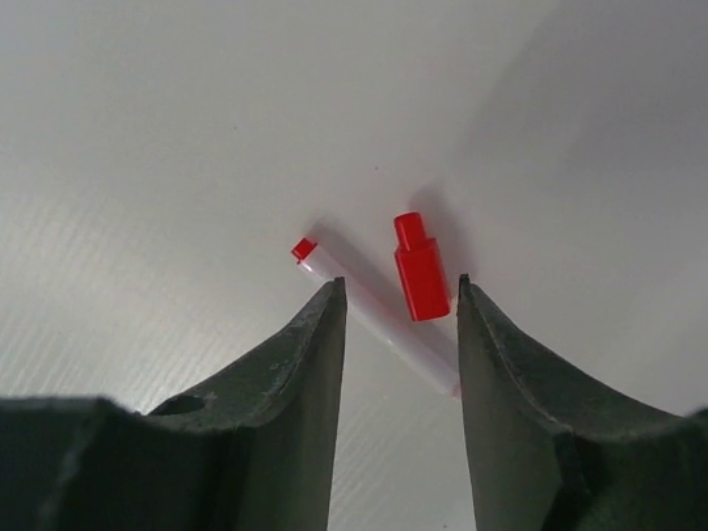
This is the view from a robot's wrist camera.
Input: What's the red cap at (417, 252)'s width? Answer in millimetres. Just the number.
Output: 13
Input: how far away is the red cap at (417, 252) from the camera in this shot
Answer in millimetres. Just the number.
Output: 179
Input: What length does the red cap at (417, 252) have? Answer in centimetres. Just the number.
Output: 3.5
